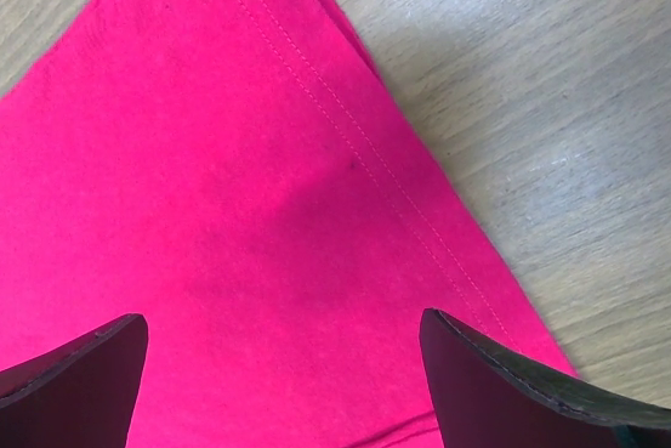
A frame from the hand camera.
The red cloth at (205, 165) sits 8.3 centimetres from the gripper's fingertips.
